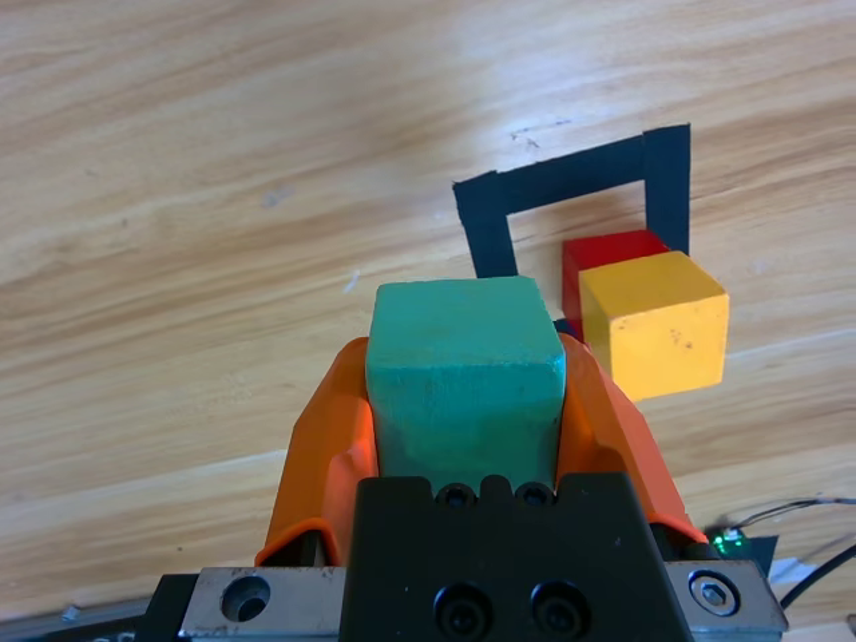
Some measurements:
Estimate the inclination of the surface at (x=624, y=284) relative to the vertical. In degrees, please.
0
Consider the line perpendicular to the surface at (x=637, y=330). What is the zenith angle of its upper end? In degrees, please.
1
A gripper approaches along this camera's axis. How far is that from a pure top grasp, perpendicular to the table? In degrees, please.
32
